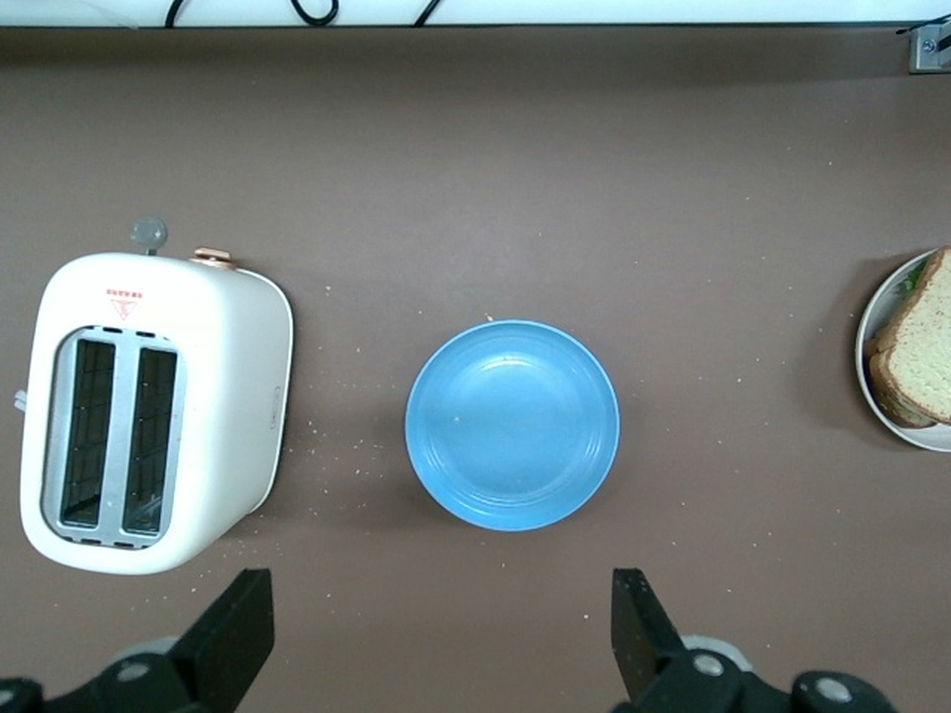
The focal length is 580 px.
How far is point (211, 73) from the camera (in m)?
0.52
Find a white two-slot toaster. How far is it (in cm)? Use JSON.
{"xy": [149, 431], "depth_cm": 40.5}
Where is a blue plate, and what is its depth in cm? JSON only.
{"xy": [511, 425], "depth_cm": 55.0}
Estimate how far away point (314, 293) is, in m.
0.54
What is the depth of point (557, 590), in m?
0.57
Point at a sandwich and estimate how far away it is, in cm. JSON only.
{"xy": [922, 358], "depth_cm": 51.7}
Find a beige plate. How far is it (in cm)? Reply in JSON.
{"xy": [878, 315], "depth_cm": 55.4}
